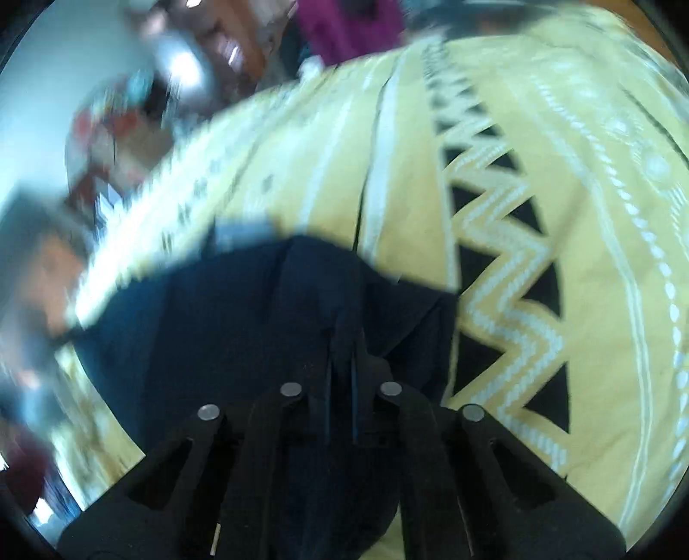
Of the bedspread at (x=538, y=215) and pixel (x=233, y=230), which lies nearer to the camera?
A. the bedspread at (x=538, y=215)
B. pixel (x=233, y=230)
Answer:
A
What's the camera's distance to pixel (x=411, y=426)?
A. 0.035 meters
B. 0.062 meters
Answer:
B
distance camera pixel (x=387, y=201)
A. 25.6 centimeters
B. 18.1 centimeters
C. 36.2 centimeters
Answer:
A
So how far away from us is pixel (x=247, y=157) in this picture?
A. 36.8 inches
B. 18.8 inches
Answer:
B
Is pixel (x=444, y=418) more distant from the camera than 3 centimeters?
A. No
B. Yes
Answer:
B
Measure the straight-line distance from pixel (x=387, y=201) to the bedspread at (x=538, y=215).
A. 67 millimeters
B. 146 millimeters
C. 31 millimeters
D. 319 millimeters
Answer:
B
